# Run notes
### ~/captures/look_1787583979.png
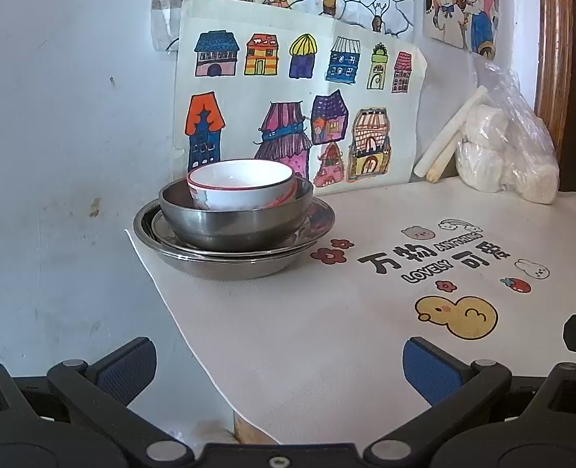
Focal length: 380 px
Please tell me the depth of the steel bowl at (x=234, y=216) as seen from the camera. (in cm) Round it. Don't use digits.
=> twenty-seven centimetres
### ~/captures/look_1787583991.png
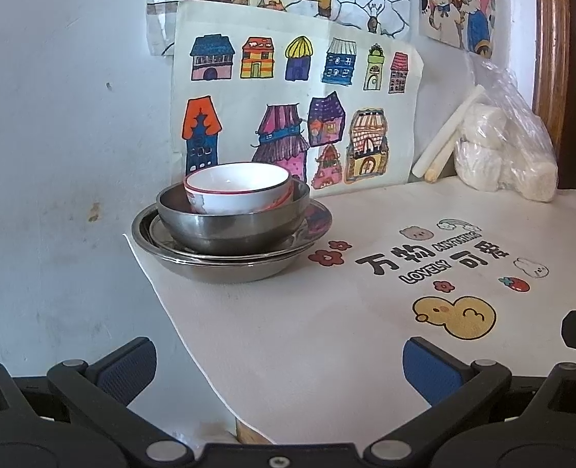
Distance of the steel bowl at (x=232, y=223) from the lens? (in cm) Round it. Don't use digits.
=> twenty-seven centimetres
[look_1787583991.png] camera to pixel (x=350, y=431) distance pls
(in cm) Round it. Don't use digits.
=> seventeen centimetres
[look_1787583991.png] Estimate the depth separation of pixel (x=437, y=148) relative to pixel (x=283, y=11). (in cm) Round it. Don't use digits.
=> twenty-two centimetres
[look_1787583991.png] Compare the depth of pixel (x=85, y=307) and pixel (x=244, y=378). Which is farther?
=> pixel (x=85, y=307)
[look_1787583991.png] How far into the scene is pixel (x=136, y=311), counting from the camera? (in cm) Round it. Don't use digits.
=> forty-one centimetres
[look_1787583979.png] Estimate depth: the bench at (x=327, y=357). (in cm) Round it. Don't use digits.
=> twenty-two centimetres
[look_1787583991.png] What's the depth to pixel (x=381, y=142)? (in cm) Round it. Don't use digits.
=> fifty-three centimetres
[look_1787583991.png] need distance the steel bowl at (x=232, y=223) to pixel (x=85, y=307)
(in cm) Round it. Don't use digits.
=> twenty-two centimetres
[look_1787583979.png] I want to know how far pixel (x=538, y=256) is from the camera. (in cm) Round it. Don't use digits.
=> thirty-seven centimetres
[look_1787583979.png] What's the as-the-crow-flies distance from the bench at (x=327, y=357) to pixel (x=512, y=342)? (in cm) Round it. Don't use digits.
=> fourteen centimetres
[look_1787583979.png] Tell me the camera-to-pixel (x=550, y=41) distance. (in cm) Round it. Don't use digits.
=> fifty-eight centimetres
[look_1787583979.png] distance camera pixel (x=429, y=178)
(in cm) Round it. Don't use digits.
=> fifty-eight centimetres
